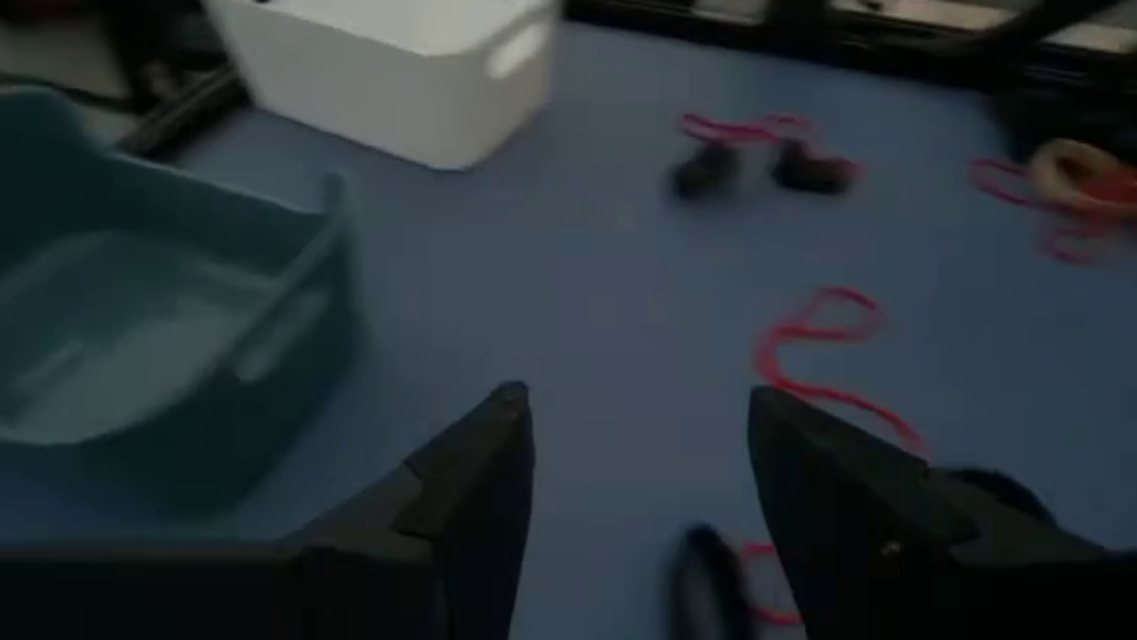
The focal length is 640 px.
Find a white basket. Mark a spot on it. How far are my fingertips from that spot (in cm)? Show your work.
Where the fingertips would meet: pixel (648, 418), depth ~ 11.0 cm
White basket: pixel (399, 59), depth ~ 33.9 cm
Ahead = object depth - fingertip depth = 33.9 - 11.0 = 22.9 cm
Right of the fingertips ~ -11.2 cm
Down from the fingertips ~ -15.2 cm
Straight-line distance = sqrt(ahead**2 + right**2 + down**2) = sqrt(22.9**2 + (-11.2)**2 + (-15.2)**2) = 29.7 cm
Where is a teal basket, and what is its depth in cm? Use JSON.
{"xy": [156, 289], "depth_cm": 31.7}
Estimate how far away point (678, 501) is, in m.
0.256
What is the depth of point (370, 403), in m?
0.281
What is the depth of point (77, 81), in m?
2.051
